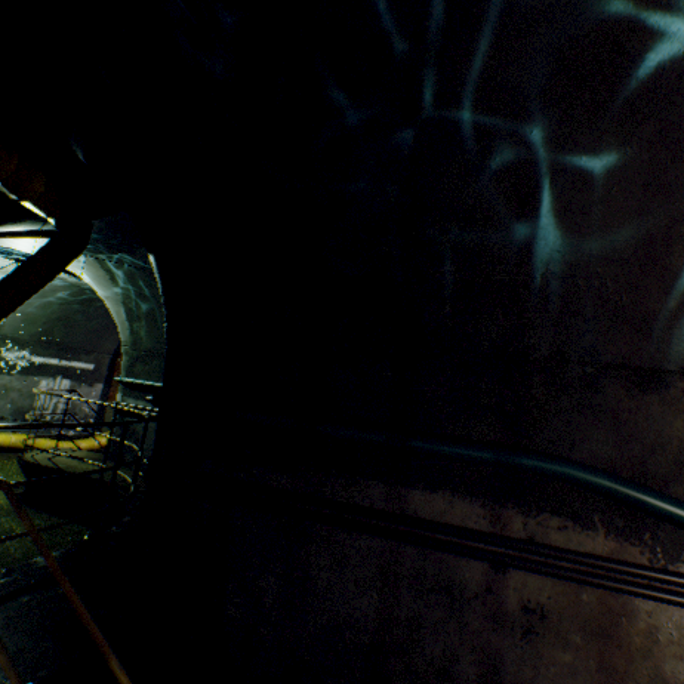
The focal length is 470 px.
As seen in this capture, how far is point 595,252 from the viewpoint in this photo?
8.71 feet

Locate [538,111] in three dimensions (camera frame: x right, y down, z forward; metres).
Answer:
(1.02, -1.21, 2.36)

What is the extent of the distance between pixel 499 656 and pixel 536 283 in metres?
2.17

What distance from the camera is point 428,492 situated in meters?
3.09

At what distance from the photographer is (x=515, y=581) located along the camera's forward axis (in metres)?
2.88

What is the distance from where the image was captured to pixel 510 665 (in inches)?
112

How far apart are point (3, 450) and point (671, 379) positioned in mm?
14560

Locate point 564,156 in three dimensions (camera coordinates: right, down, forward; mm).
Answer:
(1202, -1009, 2459)

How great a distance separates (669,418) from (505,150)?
1778 millimetres

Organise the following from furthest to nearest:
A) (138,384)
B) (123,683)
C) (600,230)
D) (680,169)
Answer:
1. (138,384)
2. (600,230)
3. (680,169)
4. (123,683)

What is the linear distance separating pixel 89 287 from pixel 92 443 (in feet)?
16.1

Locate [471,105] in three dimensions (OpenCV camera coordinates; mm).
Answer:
(696, -1272, 2432)

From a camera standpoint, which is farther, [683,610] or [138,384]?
[138,384]

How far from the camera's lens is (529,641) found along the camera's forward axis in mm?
2827

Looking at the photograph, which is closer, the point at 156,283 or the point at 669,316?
the point at 669,316

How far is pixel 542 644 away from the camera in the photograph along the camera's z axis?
9.20 feet

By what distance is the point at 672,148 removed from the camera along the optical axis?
2287mm

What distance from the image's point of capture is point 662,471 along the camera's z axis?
2.71 metres

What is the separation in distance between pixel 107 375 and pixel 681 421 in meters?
16.2

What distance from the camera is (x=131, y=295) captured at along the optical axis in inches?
372

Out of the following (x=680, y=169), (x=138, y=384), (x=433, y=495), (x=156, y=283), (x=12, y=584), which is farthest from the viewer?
(x=138, y=384)

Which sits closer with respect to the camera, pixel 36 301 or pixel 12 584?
pixel 12 584

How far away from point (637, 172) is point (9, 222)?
7.22 meters
